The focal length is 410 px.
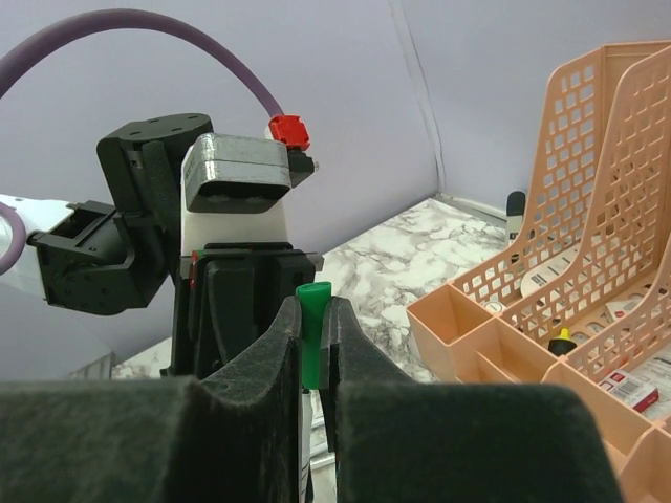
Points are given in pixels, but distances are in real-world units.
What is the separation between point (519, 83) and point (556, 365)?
0.419 m

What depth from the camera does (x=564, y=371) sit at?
35.4 cm

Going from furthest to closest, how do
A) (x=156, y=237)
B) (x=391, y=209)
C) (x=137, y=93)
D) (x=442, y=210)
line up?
(x=391, y=209) → (x=442, y=210) → (x=137, y=93) → (x=156, y=237)

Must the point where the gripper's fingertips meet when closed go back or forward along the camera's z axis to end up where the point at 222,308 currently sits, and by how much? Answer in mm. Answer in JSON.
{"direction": "forward", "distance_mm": 49}

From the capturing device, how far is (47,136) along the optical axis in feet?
1.999

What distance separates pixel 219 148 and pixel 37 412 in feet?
0.511

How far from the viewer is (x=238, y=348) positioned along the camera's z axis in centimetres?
20.2

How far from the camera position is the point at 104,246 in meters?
0.284

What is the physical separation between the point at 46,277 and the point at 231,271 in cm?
18.1

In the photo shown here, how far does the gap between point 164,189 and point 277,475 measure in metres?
0.219

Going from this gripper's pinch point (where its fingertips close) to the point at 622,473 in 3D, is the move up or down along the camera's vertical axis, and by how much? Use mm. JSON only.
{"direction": "down", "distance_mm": 140}

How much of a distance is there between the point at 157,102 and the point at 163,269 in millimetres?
458

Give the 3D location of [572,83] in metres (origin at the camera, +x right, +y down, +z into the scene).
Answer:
(0.265, -0.192, 0.460)

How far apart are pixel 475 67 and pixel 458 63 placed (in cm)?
4.0

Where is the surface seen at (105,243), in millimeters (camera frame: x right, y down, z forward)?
(-162, -7, 286)

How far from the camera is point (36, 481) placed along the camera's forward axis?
0.030 metres

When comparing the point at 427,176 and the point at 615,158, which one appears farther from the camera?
the point at 427,176

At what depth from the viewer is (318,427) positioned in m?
0.047

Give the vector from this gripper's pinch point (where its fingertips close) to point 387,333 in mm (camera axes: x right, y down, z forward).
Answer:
(77, 95, 435)

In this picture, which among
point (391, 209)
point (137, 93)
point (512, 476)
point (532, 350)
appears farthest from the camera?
point (391, 209)

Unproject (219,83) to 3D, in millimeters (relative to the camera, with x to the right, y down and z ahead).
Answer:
(-194, -280, 676)

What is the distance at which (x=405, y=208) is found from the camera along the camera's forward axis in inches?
35.61

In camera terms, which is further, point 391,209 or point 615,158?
point 391,209

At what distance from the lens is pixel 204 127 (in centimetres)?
25.3

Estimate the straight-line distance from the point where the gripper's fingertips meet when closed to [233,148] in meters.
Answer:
0.080

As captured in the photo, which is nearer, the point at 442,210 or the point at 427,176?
the point at 442,210

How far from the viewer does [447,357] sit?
42.7 cm
